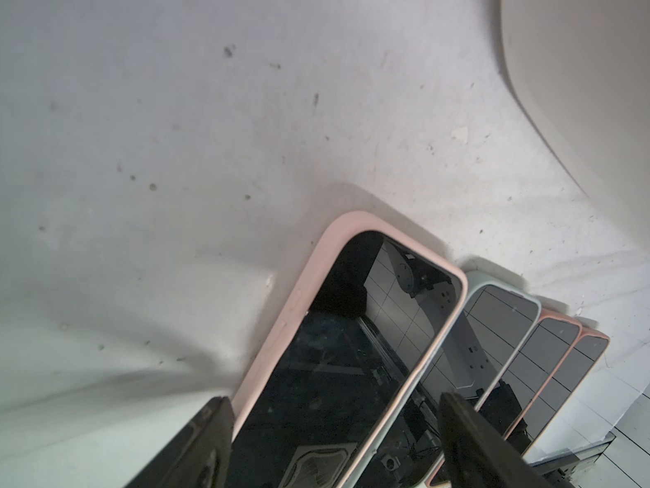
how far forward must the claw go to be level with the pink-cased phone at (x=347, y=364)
~2 cm
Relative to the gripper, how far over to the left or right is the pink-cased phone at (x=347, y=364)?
1 cm to the right
